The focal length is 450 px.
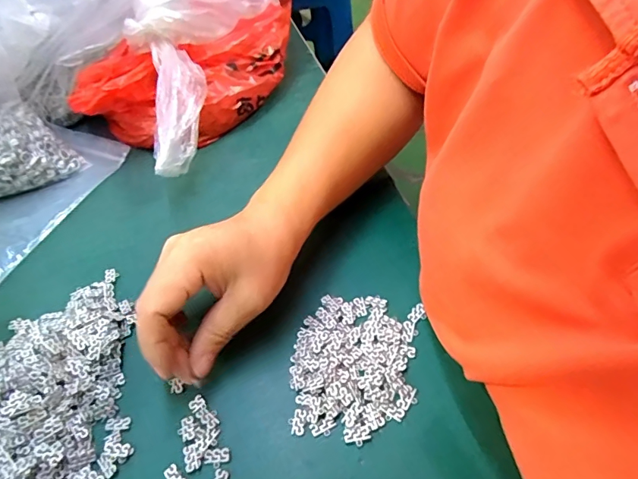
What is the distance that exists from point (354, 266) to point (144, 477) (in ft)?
0.634

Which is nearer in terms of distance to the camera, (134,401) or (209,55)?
(134,401)

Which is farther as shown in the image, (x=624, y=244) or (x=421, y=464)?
(x=421, y=464)

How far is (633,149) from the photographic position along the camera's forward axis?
0.131m

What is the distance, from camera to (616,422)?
153mm

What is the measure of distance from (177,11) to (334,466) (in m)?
0.380

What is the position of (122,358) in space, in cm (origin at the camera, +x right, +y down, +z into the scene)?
(-13.4, 8.1, 30.1)

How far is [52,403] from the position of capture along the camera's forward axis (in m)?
0.266

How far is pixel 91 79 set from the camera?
1.372ft

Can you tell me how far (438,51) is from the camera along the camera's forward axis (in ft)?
0.750

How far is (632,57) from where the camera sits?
129 millimetres

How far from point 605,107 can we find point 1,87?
52.0 centimetres

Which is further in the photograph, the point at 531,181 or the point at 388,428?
the point at 388,428

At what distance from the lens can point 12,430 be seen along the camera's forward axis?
0.817 feet

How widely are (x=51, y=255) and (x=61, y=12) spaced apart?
0.233 m

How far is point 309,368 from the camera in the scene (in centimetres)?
28.8

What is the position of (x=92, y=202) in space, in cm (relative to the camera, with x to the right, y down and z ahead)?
(-20.6, -3.4, 40.0)

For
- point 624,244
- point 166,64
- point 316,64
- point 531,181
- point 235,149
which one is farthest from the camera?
point 316,64

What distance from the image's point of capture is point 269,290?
0.910 feet

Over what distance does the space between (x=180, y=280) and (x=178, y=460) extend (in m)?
0.107

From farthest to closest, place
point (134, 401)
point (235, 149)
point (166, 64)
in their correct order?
1. point (235, 149)
2. point (166, 64)
3. point (134, 401)

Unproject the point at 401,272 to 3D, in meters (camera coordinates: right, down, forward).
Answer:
(0.060, 0.025, 0.334)

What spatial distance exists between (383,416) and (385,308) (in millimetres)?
73
